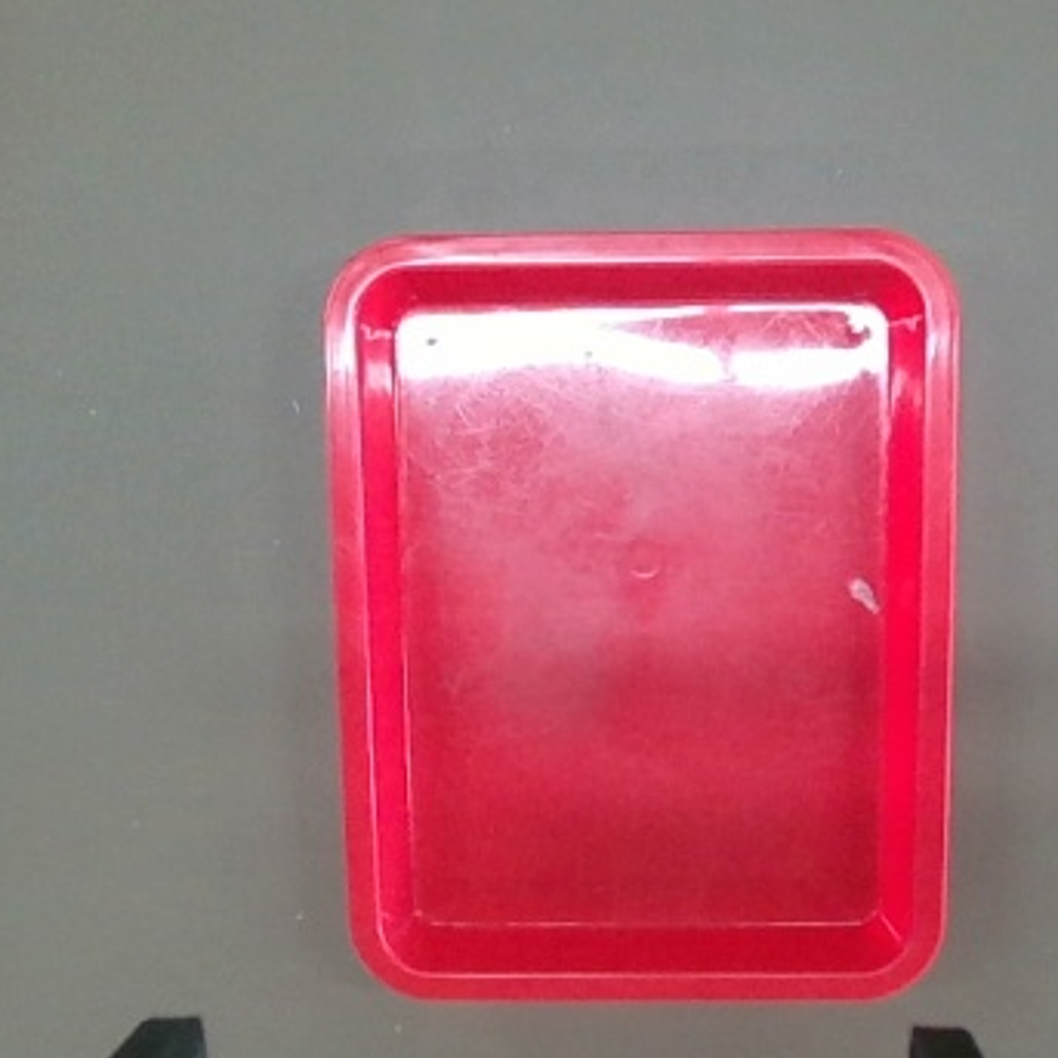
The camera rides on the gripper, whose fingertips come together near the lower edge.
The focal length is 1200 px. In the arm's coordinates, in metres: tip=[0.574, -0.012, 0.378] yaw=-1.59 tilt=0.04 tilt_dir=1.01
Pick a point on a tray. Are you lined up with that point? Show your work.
Tray: at (643, 649)
Where the gripper would land: (645, 668)
Error right in the image ≈ -0.001 m
Error up in the image ≈ 0.009 m
Image right, in the arm's axes = (cos(yaw), sin(yaw)) = (cos(-1.59), sin(-1.59)) = (-0.019, -1.000)
Image up, in the arm's axes = (-sin(yaw), cos(yaw)) = (1.000, -0.019)
Move = error right × image right + error up × image up = -0.001 × (-0.019, -1.000) + 0.009 × (1.000, -0.019) = (0.009, 0.001) m
New position = tip + move = (0.574, -0.012) + (0.009, 0.001) = (0.583, -0.011) m
Length of the move = √(0.009² + 0.001²) = 0.009 m
Lined up (within 0.02 m)? 0.009 < 0.02, so yes
